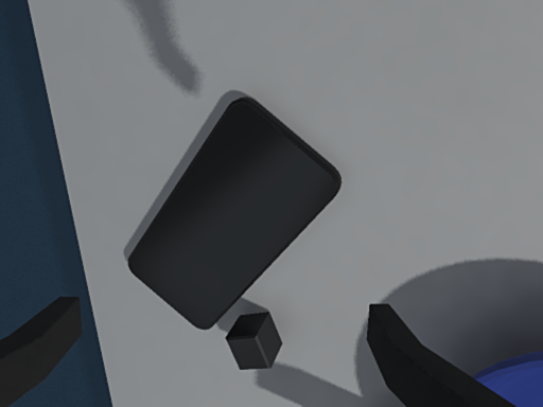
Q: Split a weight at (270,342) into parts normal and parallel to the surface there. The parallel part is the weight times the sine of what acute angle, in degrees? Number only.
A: 90
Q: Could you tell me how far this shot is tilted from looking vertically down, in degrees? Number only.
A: 30
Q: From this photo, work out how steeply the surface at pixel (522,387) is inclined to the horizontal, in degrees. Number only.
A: 3
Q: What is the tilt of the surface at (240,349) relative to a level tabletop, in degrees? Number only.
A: 0
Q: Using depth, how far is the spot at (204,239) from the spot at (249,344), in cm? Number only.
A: 7
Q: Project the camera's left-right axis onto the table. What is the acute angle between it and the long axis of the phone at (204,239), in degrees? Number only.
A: 54
